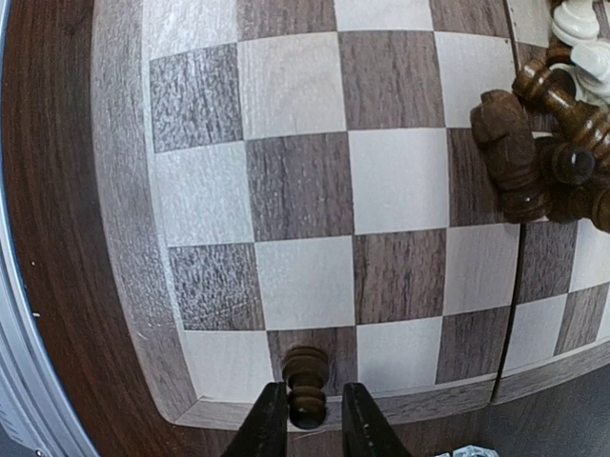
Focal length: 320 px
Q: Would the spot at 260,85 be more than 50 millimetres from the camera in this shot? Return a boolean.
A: True
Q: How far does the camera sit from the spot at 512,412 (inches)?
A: 5.6 inches
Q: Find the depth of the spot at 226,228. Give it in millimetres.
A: 96 millimetres
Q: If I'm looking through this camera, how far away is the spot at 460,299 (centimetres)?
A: 9.9 centimetres
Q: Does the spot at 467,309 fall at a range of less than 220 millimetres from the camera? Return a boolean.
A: True
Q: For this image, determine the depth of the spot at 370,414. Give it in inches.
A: 2.8 inches
